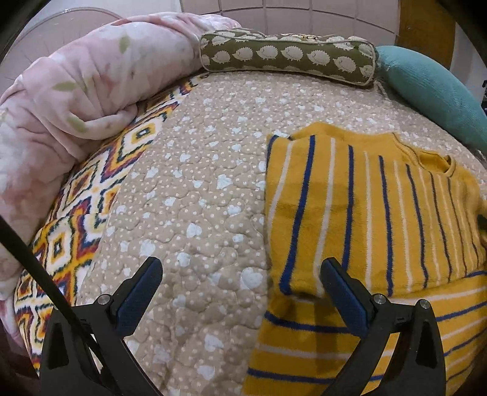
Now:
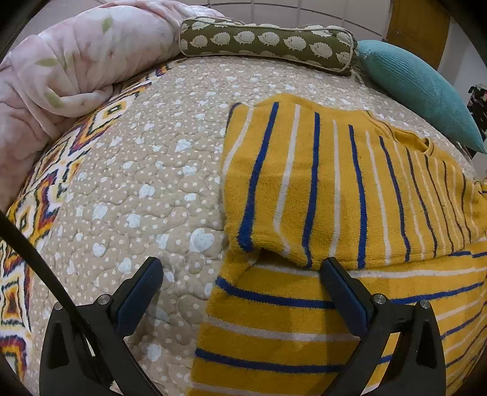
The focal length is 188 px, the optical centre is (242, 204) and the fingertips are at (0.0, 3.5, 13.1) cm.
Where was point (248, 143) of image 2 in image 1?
[289, 186]
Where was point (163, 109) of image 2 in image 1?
[196, 137]
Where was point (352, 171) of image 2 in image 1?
[382, 207]
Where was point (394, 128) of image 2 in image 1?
[419, 151]
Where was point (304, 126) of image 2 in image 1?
[340, 164]
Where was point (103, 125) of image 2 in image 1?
[134, 151]
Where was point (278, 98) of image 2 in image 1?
[312, 129]
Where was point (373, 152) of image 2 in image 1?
[401, 183]
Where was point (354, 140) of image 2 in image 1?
[384, 173]
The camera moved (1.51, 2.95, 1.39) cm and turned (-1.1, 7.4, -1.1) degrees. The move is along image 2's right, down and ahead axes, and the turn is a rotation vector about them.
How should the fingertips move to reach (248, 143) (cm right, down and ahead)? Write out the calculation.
In image 1: (289, 186)
Lens distortion: small
Without the rotation = (289, 186) rotated by (1.1, -7.4, 1.1) degrees = (264, 183)
Shift in y = 183 - 143 = 40 px
Pixels from centre = 183 - 204 = -21 px
Depth = (focal length * move down - pixels from centre * move ahead) / shift = (188 * 2.95 - (-21) * 1.39) / 40 = (554.6 - (-29.19)) / 40 = 583.79 / 40 = 14.6 cm
Right of the camera ≈ 0.5 cm
Down from the camera ≈ -5.0 cm
Offset = (right, down, depth) - fingertips = (0.5, -5.0, 14.6) - (0.0, 3.5, 13.1) = (0.5, -8.5, 1.5) cm
Would closing now pinch that exact spot? no
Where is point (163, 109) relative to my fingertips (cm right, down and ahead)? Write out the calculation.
In image 1: (196, 137)
Lens distortion: too large to triangulate
Depth ≈ 20.7 cm
Right of the camera ≈ -10.3 cm
Down from the camera ≈ -12.4 cm
Offset = (right, down, depth) - fingertips = (-10.3, -12.4, 20.7) - (0.0, 3.5, 13.1) = (-10.3, -15.9, 7.6) cm
Would closing now pinch that exact spot? no
